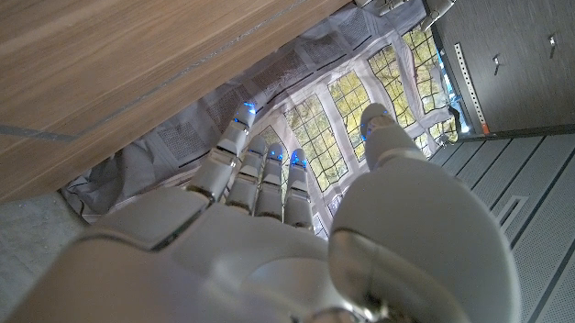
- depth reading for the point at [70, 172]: 56.3 cm
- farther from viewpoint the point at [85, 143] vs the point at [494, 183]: the point at [494, 183]
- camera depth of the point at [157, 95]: 51.6 cm
